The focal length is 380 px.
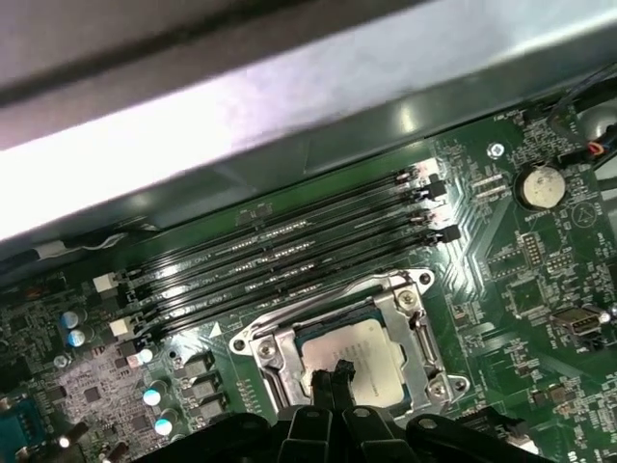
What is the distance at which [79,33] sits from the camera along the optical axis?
3.0 cm

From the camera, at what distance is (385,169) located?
181mm

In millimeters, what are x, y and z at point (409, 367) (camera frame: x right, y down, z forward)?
(48, 62, 180)

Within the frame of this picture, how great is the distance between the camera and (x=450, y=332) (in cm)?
18.7

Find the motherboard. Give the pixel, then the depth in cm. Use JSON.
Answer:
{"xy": [501, 250], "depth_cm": 18.6}

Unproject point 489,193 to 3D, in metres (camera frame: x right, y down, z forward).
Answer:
(0.088, -0.021, 0.185)

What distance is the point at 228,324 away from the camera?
18.4cm

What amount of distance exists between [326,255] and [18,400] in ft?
0.53

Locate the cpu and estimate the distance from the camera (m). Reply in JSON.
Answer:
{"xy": [359, 359], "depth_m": 0.178}

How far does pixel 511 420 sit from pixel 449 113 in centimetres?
14.1

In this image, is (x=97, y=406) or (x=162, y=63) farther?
(x=97, y=406)

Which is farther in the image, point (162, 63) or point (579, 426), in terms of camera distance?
point (579, 426)

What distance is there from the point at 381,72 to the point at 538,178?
0.18m

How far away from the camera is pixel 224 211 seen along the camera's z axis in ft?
0.59

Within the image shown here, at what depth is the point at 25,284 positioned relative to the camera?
0.18 m

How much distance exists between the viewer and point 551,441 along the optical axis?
0.627 feet

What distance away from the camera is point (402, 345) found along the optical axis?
179mm

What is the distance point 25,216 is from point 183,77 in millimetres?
18
